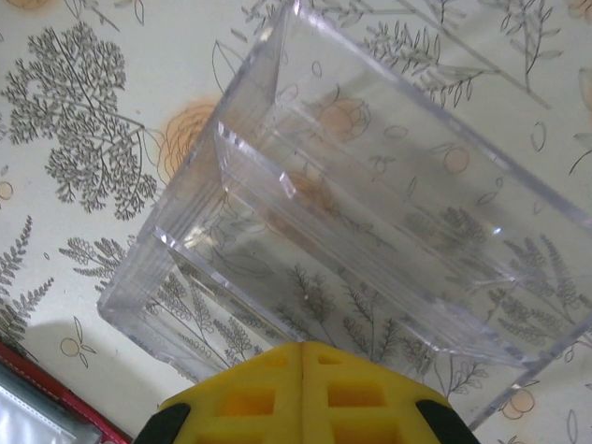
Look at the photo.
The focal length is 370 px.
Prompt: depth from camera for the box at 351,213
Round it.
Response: approx. 15 cm

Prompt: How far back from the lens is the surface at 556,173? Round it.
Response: approx. 14 cm

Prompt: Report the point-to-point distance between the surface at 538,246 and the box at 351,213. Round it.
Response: approx. 7 cm

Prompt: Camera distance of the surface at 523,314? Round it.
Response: approx. 14 cm

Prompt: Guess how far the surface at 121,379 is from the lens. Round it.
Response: approx. 16 cm

